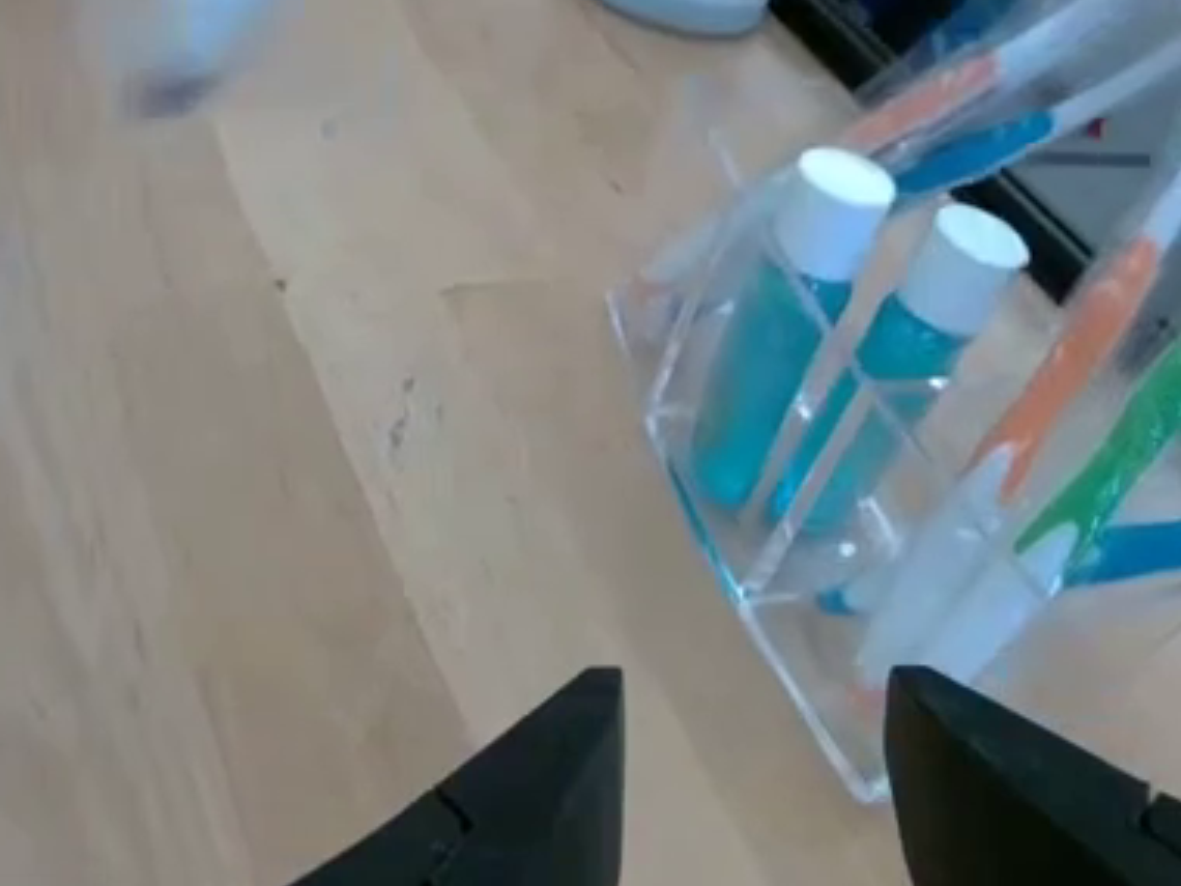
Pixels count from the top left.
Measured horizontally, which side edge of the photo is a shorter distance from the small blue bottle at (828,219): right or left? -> Right.
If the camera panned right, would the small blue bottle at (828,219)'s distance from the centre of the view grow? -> No.
